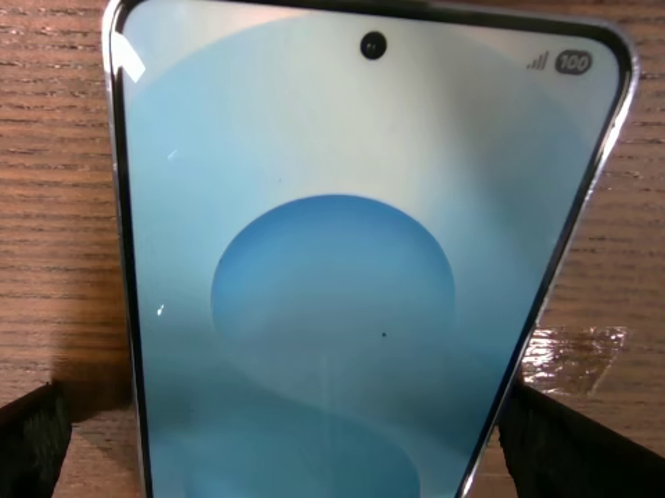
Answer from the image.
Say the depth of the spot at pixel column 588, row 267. Roughly 8.6 cm from the viewpoint.
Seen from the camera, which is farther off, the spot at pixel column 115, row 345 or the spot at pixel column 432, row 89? The farther one is the spot at pixel column 115, row 345.
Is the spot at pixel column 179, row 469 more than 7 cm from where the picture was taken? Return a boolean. true
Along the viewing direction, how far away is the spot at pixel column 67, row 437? The depth is 9.0 cm.
